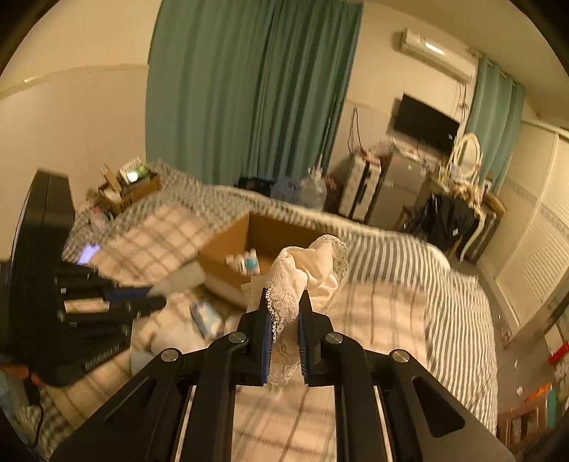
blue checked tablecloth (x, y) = no blue checked tablecloth in this image
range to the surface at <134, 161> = 61 centimeters
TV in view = yes
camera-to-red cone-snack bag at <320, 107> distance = not in the image
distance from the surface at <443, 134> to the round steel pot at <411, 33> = not found
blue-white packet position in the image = <206, 318>
